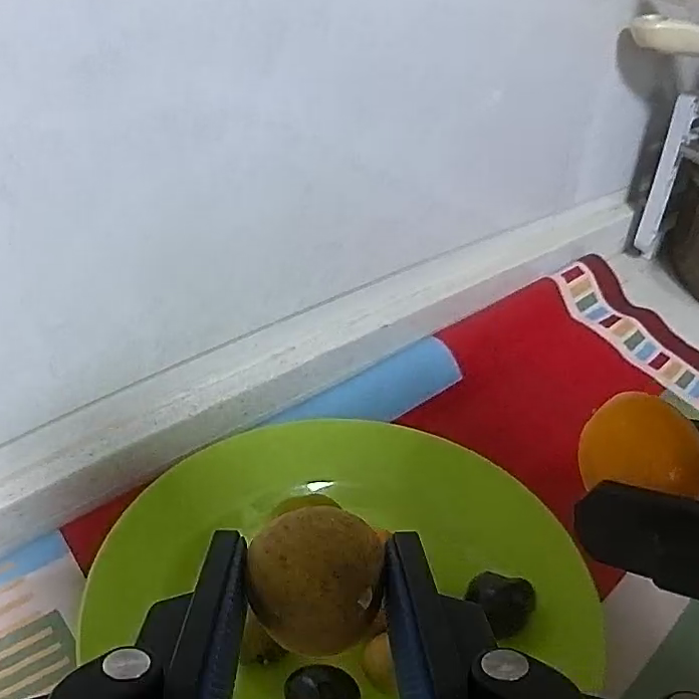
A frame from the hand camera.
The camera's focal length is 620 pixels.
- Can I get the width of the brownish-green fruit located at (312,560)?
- 23 millimetres
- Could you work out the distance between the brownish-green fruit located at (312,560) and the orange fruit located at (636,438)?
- 76 millimetres
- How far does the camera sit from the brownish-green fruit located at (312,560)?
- 106 millimetres
